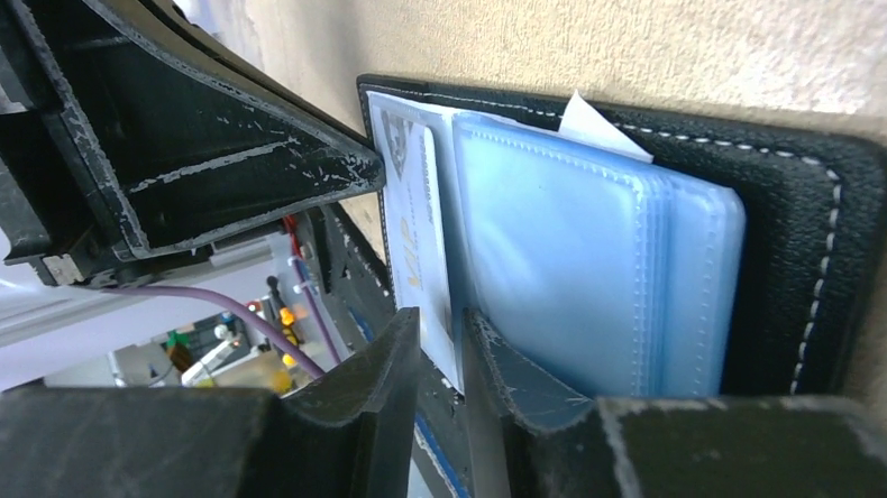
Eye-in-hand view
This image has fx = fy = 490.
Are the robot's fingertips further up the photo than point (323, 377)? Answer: yes
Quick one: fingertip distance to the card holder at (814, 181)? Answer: approx. 0.109 metres
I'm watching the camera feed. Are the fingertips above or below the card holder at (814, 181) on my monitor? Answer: below
